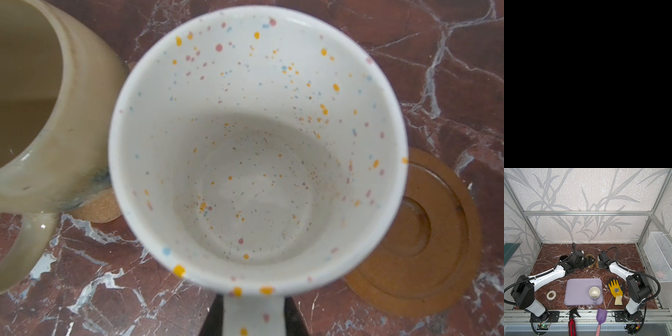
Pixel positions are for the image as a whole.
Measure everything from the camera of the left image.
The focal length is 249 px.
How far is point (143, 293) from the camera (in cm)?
17.6
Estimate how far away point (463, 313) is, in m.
0.176
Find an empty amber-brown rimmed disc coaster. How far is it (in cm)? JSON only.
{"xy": [432, 242], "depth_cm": 17.6}
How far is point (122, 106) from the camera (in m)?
0.080
